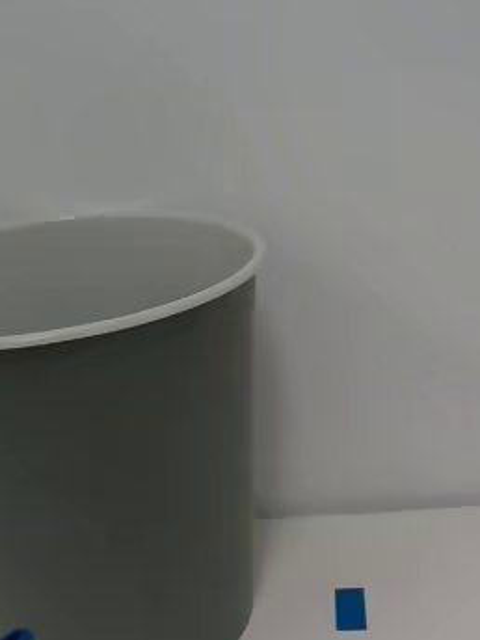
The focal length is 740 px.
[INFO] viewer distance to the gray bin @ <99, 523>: 0.331 m
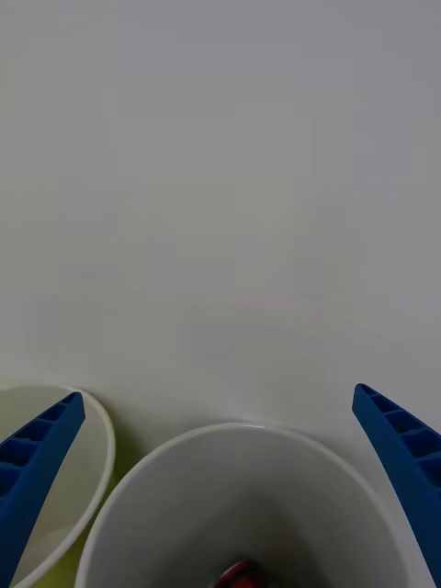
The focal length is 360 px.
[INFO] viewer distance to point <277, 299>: 0.254 m
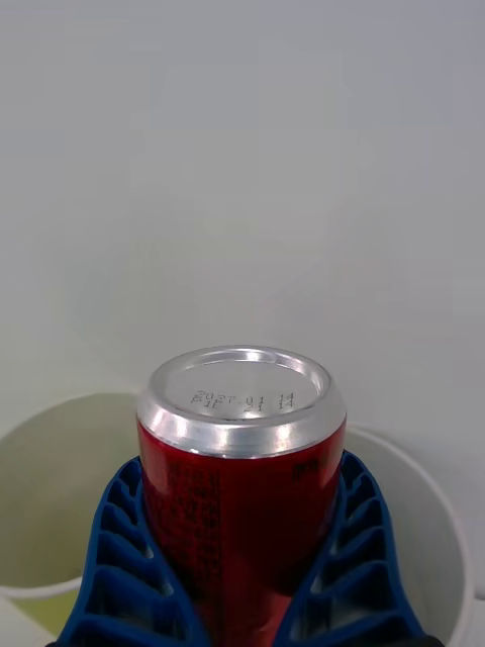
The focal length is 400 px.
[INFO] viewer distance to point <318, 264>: 0.300 m
